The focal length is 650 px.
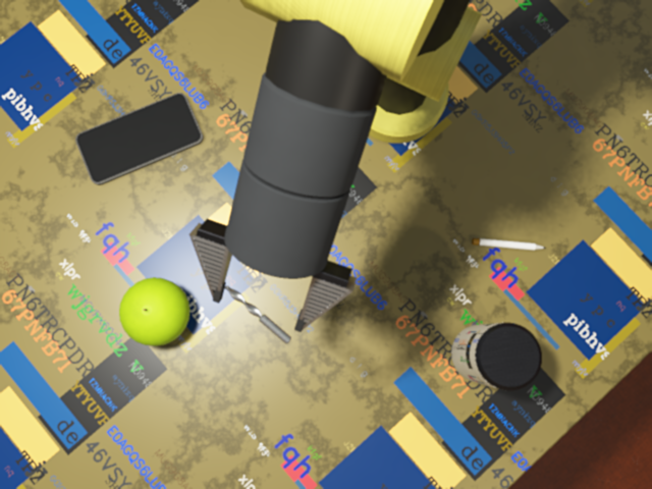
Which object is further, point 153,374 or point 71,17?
point 71,17

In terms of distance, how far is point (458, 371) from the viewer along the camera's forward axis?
28.99 inches

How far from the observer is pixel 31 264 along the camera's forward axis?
0.761 meters

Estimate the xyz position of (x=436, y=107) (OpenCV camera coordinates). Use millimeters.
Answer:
(129, -160, 758)

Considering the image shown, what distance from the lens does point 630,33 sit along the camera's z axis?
811 mm

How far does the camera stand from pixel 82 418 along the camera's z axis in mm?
736

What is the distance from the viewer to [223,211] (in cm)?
77.2

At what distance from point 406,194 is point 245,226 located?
406 mm

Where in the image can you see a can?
(497,356)

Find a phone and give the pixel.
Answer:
[139,139]

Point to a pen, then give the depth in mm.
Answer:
(505, 243), 763 mm

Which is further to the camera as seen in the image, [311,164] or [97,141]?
[97,141]

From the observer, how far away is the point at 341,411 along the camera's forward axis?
0.741 meters

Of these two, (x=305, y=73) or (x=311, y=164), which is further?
(x=311, y=164)

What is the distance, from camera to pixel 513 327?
25.01 inches

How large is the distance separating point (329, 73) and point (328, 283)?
14.7cm

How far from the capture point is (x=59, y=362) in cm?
74.5

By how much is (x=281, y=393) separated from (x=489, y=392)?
0.784ft

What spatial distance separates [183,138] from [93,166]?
0.112 metres

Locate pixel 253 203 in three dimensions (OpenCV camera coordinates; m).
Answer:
(-0.044, -0.025, 0.394)
